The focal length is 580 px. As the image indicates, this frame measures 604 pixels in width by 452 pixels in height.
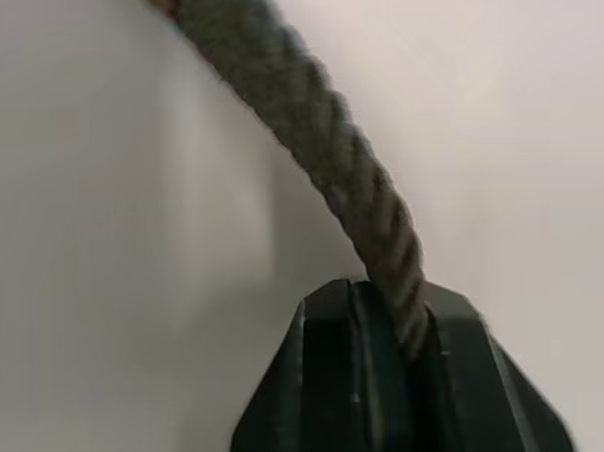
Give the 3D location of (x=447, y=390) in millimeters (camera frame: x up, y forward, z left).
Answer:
(-18, 60, -15)

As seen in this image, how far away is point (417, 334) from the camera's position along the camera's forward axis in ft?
0.226

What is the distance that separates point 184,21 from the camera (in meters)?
0.079

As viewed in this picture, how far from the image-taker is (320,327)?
0.068 metres

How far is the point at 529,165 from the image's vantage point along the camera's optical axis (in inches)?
4.12

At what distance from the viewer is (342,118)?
0.078 metres

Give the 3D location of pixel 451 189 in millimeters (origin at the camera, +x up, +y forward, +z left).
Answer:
(7, 102, -26)

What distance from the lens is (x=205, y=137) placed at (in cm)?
9.2

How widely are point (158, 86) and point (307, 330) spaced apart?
46 millimetres

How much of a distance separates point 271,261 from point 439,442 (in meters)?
0.043

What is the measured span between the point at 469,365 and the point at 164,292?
0.166 feet

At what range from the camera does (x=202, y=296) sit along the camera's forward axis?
9.3 cm

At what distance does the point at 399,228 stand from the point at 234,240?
30 millimetres

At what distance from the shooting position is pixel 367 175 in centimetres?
7.5

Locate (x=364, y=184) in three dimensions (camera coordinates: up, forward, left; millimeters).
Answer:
(5, 74, -8)

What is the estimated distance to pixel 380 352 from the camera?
0.067 meters
